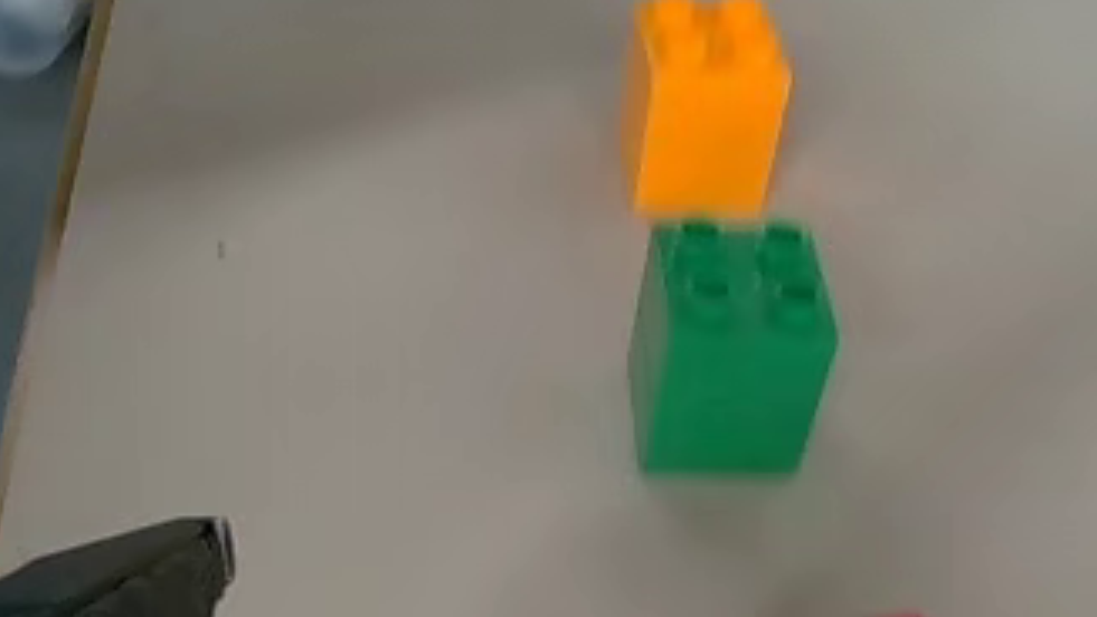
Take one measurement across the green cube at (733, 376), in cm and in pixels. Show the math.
Real span ≈ 4.6 cm
Endpoints: (733, 226), (733, 471)
Span in pixels = 471 - 226 = 245 px
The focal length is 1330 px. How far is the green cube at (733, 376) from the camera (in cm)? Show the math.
Depth = focal length · real span / span in pixels = 1330 · 4.6 / 245 = 25.0 cm
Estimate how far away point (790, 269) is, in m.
0.242
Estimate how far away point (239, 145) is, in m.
0.309
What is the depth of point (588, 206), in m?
0.306
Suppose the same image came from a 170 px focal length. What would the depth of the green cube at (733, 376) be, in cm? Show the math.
Depth = focal length · real span / span in pixels = 170 · 4.6 / 245 = 3.2 cm
